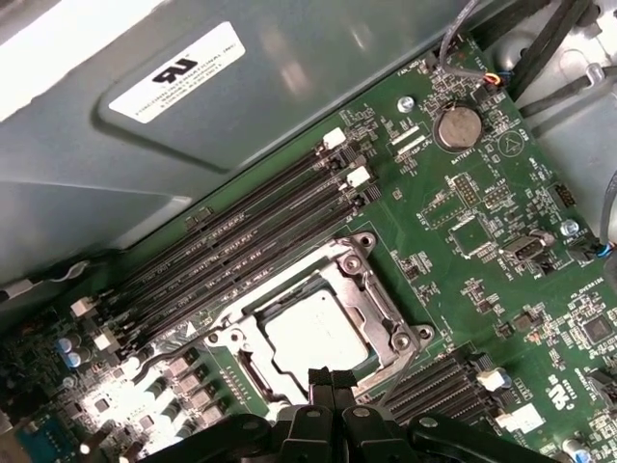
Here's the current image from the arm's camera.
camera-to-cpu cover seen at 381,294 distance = 18.9 centimeters
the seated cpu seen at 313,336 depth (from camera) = 18.9 centimeters
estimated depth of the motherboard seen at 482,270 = 19.1 centimeters
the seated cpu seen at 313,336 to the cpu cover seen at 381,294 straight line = 3.9 centimeters
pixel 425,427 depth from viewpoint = 9.8 centimeters
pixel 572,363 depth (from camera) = 19.2 centimeters
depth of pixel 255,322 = 19.0 centimeters
